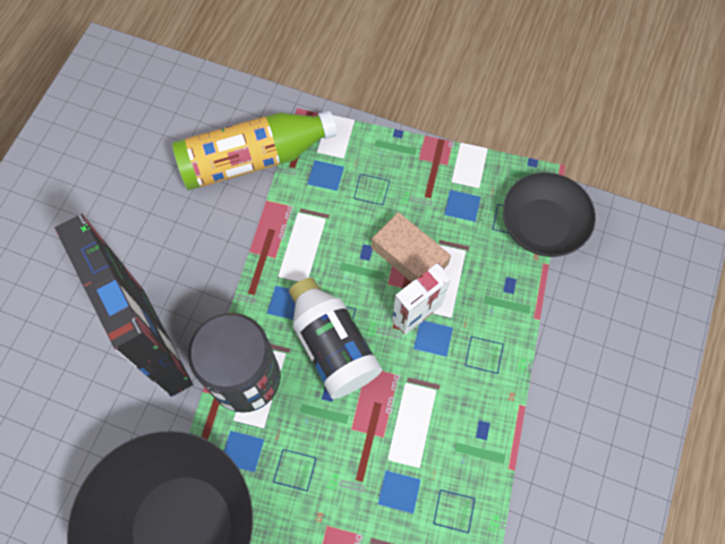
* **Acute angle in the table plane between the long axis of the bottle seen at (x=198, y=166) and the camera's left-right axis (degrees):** 19
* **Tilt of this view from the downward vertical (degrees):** 21
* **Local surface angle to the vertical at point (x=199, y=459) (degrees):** 25
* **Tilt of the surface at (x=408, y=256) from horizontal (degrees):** 0
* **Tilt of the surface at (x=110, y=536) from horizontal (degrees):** 63
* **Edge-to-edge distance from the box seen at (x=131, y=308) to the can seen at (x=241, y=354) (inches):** 0.7
